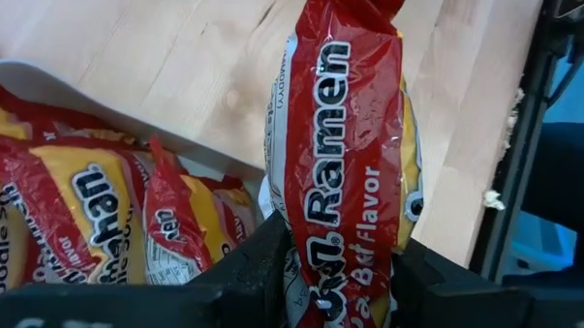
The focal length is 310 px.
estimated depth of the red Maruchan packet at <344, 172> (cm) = 7.2
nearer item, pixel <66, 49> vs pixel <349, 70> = pixel <349, 70>
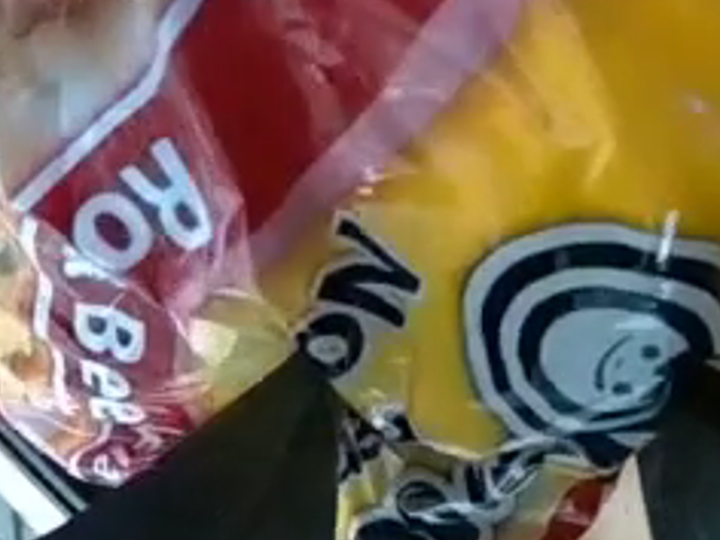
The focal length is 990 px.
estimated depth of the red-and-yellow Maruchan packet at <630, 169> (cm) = 8.0
